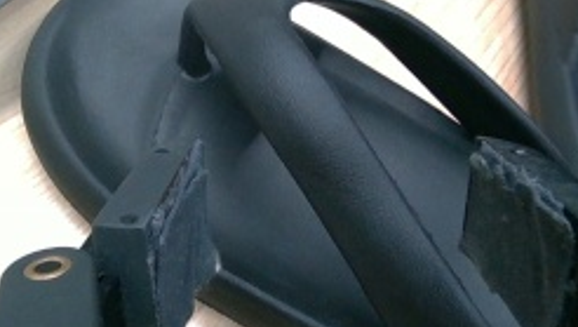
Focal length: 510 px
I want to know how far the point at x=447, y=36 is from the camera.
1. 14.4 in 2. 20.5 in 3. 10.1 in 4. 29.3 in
3
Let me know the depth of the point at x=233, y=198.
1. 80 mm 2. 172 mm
2
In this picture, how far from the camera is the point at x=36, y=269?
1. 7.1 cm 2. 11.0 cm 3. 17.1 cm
1
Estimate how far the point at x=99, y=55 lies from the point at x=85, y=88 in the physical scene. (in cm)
1.6 cm
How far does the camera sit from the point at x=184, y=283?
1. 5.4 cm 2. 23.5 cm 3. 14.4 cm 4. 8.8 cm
4
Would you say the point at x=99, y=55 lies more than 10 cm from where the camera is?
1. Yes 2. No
1
